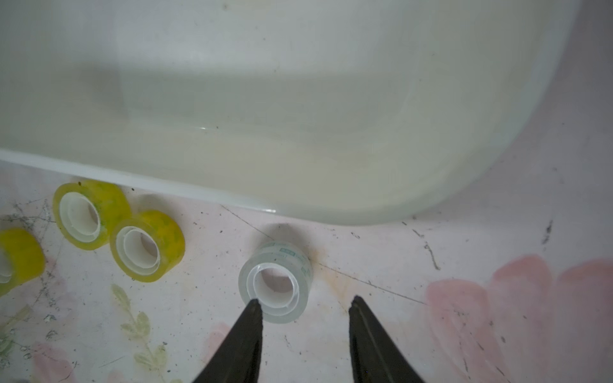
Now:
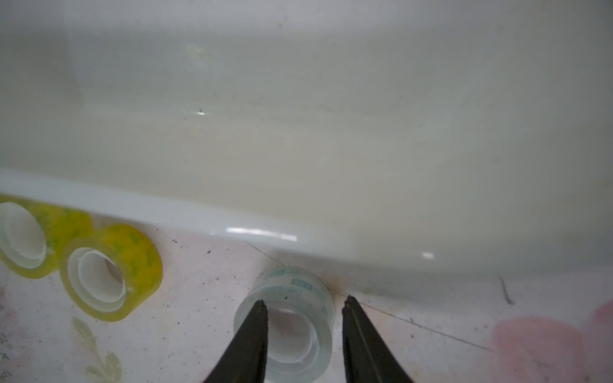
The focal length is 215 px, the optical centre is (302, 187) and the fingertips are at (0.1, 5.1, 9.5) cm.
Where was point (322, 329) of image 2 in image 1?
[301, 282]
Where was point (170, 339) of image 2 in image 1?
[189, 300]
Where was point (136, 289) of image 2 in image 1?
[167, 258]
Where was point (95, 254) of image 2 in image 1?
[137, 232]
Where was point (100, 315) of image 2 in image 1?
[139, 277]
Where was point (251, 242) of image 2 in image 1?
[253, 224]
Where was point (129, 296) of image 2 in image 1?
[162, 263]
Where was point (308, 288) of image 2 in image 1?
[292, 254]
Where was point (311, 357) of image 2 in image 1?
[294, 302]
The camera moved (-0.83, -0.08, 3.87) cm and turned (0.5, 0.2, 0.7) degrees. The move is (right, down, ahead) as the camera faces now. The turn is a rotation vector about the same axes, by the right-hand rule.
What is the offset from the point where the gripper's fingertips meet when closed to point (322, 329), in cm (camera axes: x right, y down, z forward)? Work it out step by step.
Same point in image 1: (301, 282)
Lens distortion: small
Without the rotation = (301, 282) rotated by (-0.5, -0.2, -0.7) degrees = (301, 284)
Shift in y = 284 − 329 = -45 px
Pixels from centre = 284 − 187 = 97 px
Depth = (focal length × move down − pixels from centre × move ahead) ÷ shift = (215 × (-0.08) − 97 × 3.87) ÷ (-45) = (-17.2 − 375.39) ÷ (-45) = -392.59 ÷ (-45) = 8.7 cm
Right of the camera ≈ 0.8 cm
Down from the camera ≈ 5.4 cm
From the fingertips = (right, down, depth) − fingertips = (0.8, 5.4, 8.7) − (0.1, 5.1, 9.5) = (0.7, 0.3, -0.8) cm
If I closed now, would that point be between the fingertips? yes
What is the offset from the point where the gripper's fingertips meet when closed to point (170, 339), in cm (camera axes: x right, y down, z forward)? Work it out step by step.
Same point in image 1: (189, 300)
Lens distortion: small
Without the rotation = (189, 300) rotated by (-0.5, -0.2, -0.7) degrees = (189, 304)
Shift in y = 304 − 339 = -35 px
Pixels from centre = 304 − 187 = 117 px
Depth = (focal length × move down − pixels from centre × move ahead) ÷ shift = (215 × (-0.08) − 117 × 3.87) ÷ (-35) = (-17.2 − 452.79) ÷ (-35) = -469.99 ÷ (-35) = 13.4 cm
Right of the camera ≈ -8.3 cm
Down from the camera ≈ 8.8 cm
From the fingertips = (right, down, depth) − fingertips = (-8.3, 8.8, 13.4) − (0.1, 5.1, 9.5) = (-8.4, 3.7, 3.9) cm
If I closed now, would that point be between the fingertips? no
